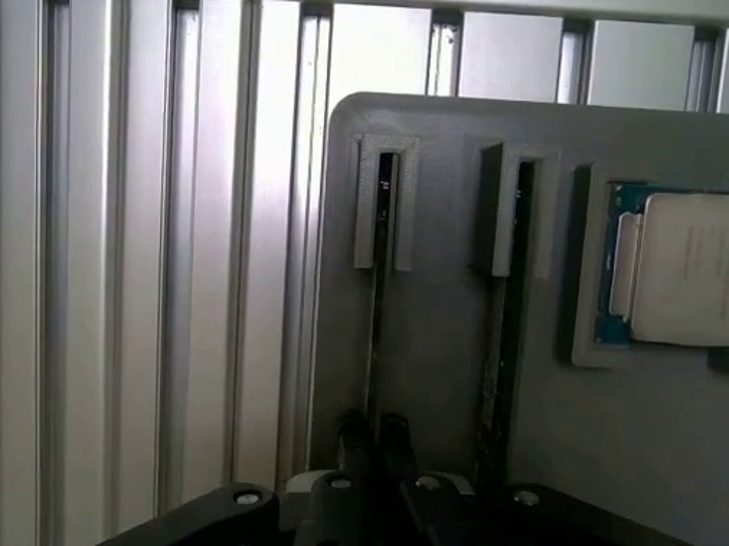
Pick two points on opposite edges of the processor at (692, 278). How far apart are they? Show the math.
True size ≈ 4.2 cm
Edge pixels: (688, 345), (698, 192)
Size in pixels = sqrt((698 - 688)^2 + (345 - 192)^2) = 153 px
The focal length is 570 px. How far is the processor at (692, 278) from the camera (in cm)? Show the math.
Depth = focal length * true size / size in pixels = 570 * 4.2 / 153 = 15.6 cm
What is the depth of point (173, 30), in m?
0.18
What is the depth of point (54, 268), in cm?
18.7
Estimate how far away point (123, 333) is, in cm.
18.8
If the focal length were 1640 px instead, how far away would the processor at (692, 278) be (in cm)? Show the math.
Depth = focal length * true size / size in pixels = 1640 * 4.2 / 153 = 45.0 cm
